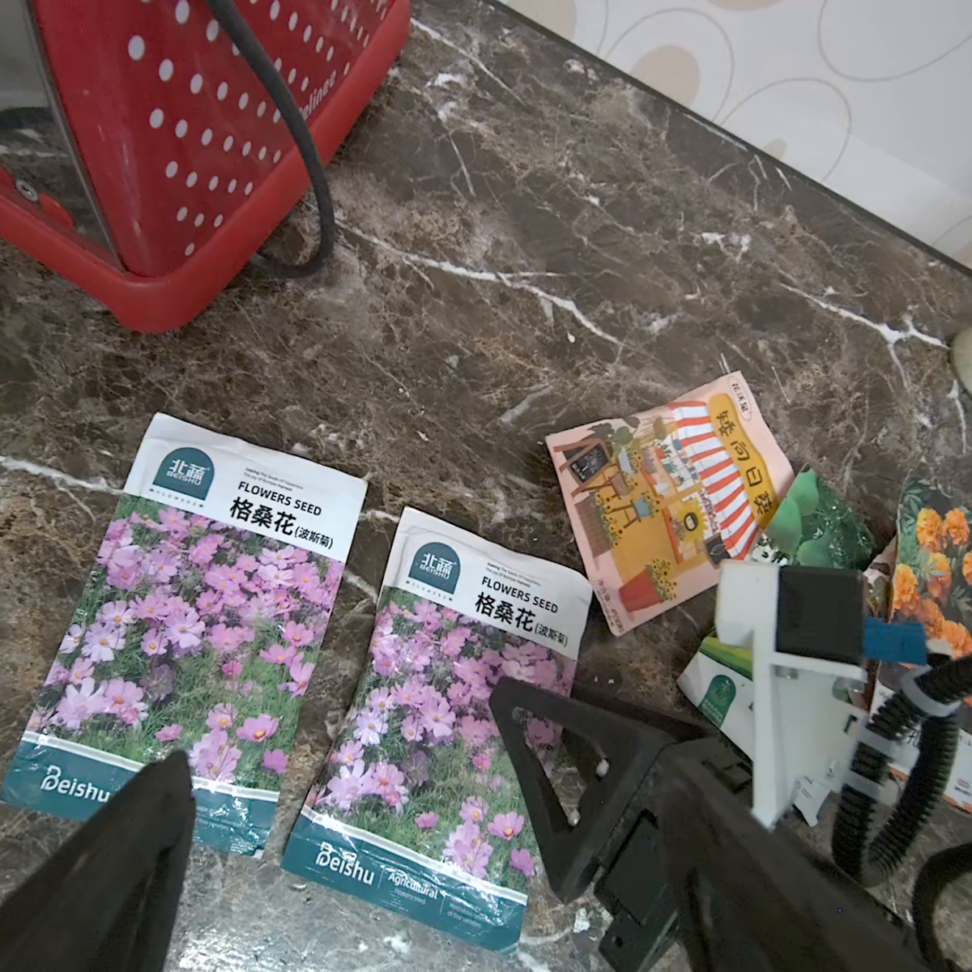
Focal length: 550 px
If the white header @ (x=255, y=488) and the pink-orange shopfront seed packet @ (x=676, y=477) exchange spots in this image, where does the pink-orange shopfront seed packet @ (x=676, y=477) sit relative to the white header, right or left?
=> left
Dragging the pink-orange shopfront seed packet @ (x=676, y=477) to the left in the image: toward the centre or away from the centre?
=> toward the centre
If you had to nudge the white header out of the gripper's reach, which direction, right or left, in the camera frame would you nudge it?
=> left
